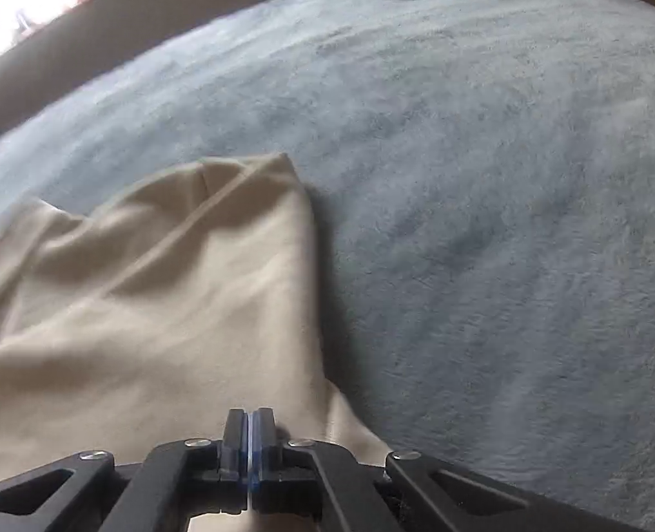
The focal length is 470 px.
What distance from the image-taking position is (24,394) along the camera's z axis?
0.669 feet

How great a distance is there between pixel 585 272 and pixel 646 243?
0.126 ft

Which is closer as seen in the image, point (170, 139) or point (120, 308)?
point (120, 308)

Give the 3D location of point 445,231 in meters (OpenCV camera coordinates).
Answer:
(0.054, -0.016, 0.217)

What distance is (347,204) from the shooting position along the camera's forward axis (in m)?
0.25

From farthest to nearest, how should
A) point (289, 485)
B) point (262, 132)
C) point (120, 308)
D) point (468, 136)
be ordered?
point (262, 132) → point (468, 136) → point (120, 308) → point (289, 485)

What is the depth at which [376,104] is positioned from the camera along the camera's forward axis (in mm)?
326

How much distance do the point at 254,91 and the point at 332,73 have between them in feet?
0.24

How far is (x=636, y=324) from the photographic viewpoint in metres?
0.15

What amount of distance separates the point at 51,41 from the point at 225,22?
89.0cm

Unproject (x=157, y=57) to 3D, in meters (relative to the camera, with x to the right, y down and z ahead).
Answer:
(-0.251, -0.330, 0.666)

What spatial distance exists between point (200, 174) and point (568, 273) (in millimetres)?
200

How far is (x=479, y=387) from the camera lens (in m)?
0.16

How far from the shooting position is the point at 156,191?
278 millimetres

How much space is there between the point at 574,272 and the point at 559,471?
84 mm

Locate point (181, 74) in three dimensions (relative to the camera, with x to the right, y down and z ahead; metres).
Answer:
(-0.170, -0.239, 0.539)

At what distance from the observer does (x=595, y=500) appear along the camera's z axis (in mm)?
118

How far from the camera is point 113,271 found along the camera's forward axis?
10.07 inches

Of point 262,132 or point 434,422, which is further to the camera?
point 262,132

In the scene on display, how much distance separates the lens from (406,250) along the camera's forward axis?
21.5cm

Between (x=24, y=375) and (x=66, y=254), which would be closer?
(x=24, y=375)

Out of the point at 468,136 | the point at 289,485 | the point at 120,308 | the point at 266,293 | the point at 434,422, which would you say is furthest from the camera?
the point at 468,136

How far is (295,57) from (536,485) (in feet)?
1.42
